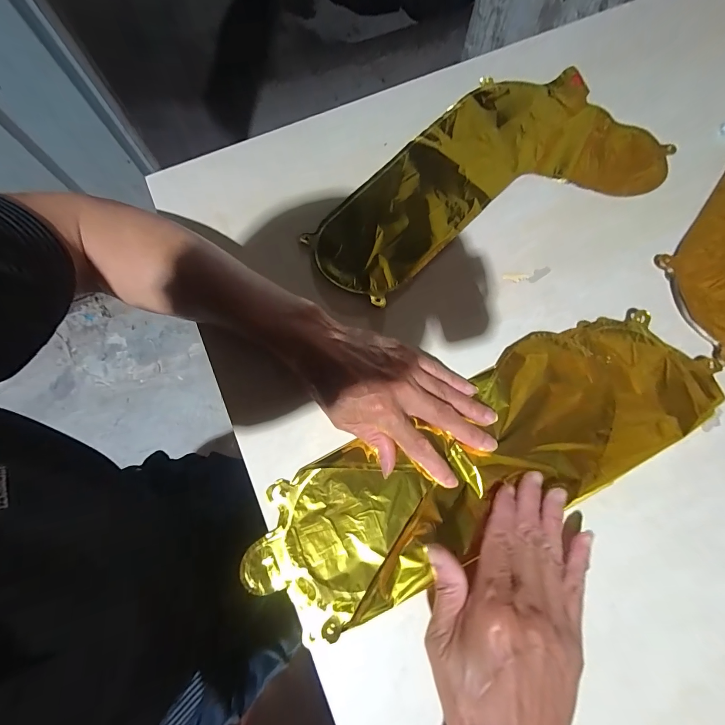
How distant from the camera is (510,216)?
36.9cm

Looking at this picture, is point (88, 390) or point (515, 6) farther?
point (88, 390)

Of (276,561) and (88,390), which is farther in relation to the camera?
(88,390)

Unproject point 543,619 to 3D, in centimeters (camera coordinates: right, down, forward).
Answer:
(11.4, 16.2, 21.0)

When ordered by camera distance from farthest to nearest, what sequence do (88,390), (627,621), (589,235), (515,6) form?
(88,390), (515,6), (589,235), (627,621)

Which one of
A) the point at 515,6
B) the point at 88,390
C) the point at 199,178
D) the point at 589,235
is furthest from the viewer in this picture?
the point at 88,390

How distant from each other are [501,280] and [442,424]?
171mm

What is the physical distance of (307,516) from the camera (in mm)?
283

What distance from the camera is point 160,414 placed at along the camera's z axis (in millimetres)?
1131

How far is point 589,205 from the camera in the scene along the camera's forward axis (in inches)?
14.60

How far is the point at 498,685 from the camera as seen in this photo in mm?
195

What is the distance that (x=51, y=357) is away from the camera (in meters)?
1.217

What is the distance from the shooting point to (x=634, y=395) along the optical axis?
0.300m

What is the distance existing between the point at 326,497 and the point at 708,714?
0.317 meters

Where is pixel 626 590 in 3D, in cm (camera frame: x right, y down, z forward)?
(20.8, 17.9, 26.3)

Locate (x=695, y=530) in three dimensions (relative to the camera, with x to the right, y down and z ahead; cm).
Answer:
(27.7, 14.0, 27.8)

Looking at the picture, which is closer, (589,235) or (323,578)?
(323,578)

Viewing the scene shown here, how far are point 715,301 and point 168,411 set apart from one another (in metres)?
1.308

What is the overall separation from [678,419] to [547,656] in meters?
0.227

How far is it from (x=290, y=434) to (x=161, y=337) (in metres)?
1.183

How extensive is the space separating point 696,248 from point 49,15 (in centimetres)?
127.1

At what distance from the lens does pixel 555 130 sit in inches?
15.47

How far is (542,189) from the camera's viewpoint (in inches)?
14.88
